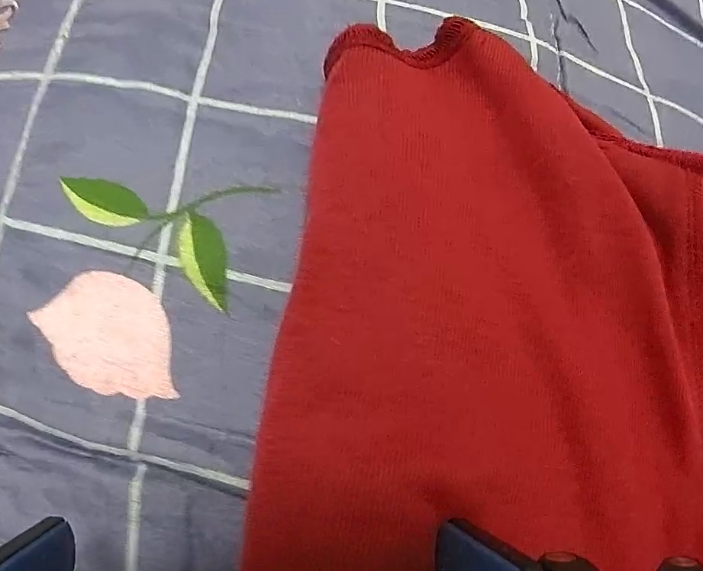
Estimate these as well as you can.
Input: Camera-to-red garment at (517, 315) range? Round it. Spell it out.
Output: Seven inches
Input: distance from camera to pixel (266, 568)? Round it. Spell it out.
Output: Five inches
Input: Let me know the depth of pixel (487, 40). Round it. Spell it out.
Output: Eight inches
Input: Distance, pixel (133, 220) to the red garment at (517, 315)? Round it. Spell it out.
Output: Five inches
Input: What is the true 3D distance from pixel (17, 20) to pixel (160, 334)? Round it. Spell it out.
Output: Seven inches
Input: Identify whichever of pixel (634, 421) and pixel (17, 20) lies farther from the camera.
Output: Pixel (17, 20)
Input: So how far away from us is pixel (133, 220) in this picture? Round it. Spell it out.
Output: Eight inches
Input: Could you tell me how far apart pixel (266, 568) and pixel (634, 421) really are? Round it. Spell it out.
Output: Five inches
